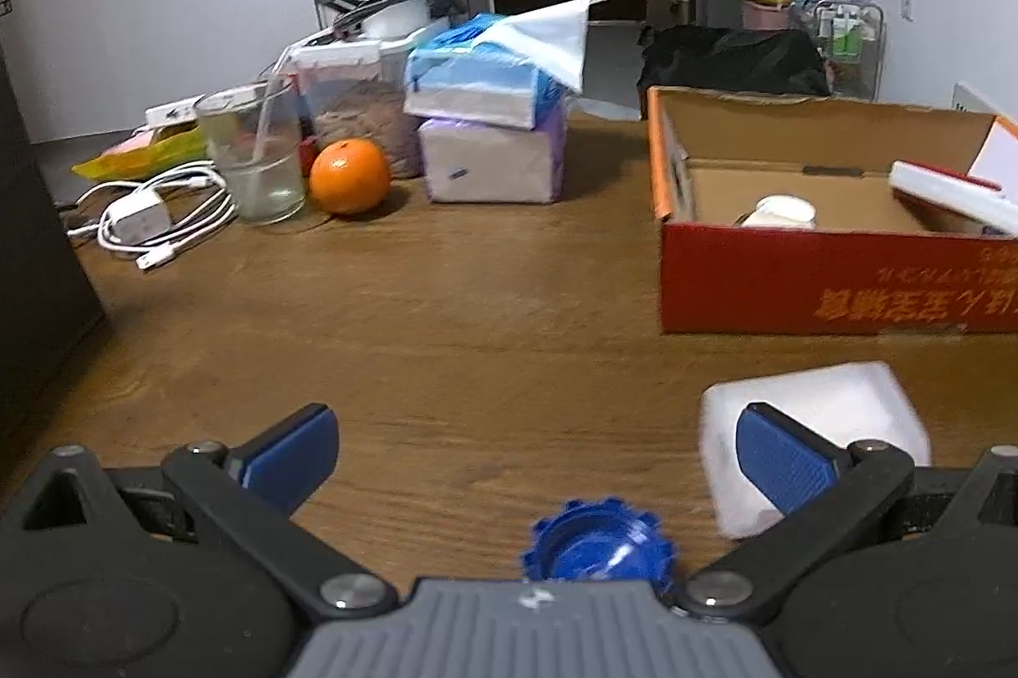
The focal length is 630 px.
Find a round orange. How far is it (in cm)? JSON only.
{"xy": [349, 178], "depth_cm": 45.0}
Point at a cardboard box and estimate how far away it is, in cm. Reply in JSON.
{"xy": [883, 261], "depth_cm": 28.6}
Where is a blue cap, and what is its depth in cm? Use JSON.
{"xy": [605, 540], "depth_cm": 22.0}
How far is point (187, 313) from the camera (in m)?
0.37
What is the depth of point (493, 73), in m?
0.42
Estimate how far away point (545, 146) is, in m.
0.45
